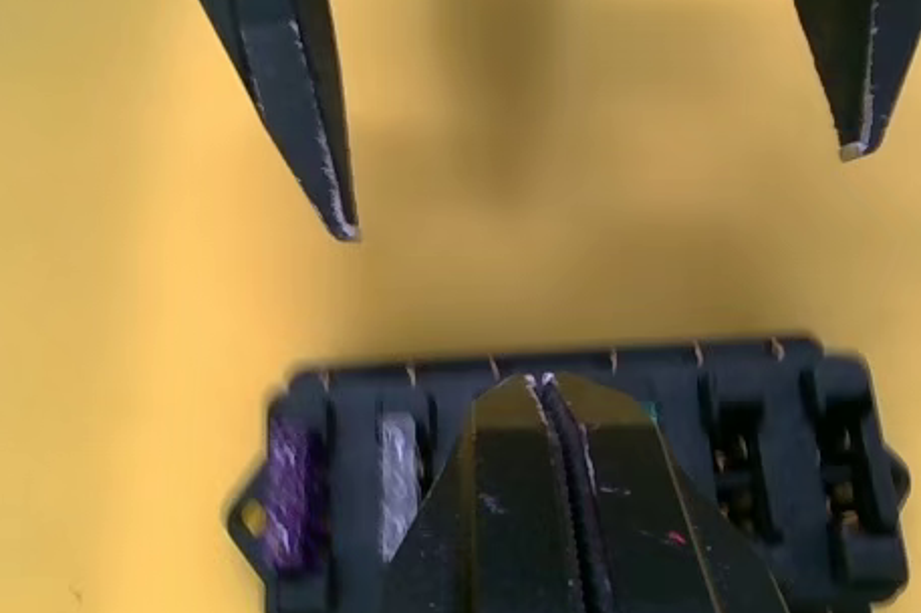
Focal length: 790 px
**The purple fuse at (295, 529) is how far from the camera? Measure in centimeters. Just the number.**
10.8

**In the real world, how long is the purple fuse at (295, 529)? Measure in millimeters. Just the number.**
20

